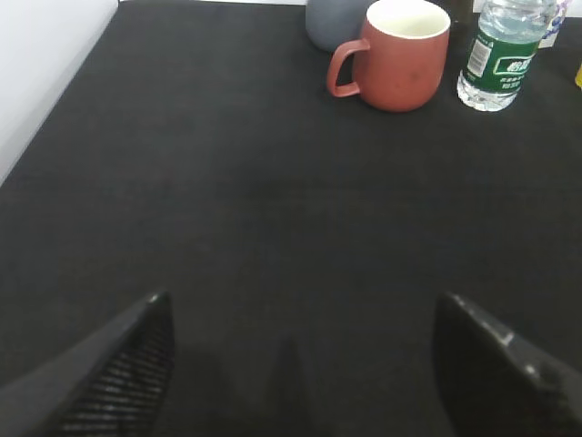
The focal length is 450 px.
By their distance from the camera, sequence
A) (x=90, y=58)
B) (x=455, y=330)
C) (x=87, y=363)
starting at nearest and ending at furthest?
(x=87, y=363) < (x=455, y=330) < (x=90, y=58)

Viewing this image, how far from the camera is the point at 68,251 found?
1.107 ft

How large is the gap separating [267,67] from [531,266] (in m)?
0.332

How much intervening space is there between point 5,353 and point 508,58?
0.459 meters

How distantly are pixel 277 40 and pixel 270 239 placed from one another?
29.9 centimetres

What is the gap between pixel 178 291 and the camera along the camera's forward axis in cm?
31.6

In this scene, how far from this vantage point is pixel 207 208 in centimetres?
36.6

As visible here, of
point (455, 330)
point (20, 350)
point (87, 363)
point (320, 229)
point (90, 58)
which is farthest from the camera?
point (90, 58)

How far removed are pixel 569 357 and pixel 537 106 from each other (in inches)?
10.80

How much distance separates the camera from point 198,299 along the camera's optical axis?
12.27 inches

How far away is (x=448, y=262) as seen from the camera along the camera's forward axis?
33.4 centimetres

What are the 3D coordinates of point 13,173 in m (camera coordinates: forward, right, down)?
(0.390, -0.240, -0.026)

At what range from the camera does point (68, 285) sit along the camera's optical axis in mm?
319

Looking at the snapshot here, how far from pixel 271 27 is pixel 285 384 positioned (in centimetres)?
43.8

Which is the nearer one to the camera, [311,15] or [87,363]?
[87,363]

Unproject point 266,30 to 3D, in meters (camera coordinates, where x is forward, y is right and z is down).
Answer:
(0.559, -0.030, -0.215)

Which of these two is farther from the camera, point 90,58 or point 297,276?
point 90,58

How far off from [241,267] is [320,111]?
198mm

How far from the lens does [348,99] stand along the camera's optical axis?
18.34 inches

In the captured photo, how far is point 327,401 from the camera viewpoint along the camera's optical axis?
10.57 inches

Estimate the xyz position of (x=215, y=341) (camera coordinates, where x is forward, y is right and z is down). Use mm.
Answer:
(292, -49, 90)

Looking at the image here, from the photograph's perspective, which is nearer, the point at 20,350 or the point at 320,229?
the point at 20,350

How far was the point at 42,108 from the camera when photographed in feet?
1.705
